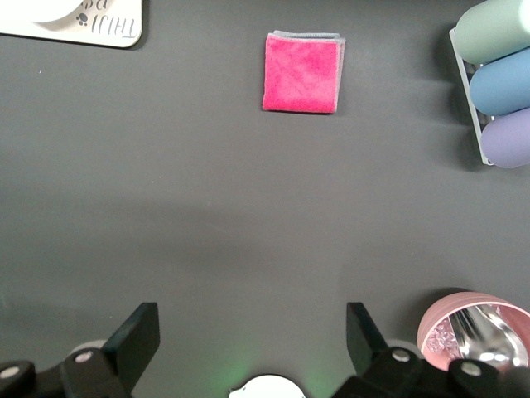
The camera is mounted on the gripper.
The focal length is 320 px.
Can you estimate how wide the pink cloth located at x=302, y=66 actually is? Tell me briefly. Side to side, the width of the pink cloth located at x=302, y=66 is about 4.7 inches.
